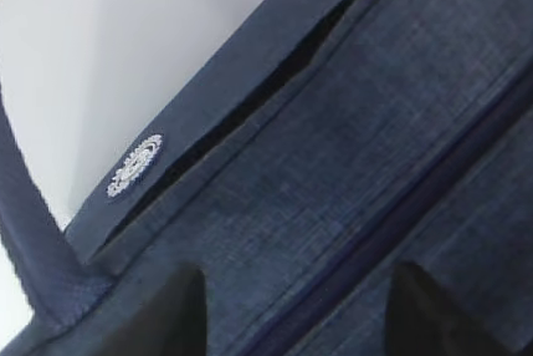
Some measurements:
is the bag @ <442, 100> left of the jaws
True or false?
False

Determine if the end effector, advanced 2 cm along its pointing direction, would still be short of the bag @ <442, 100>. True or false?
True

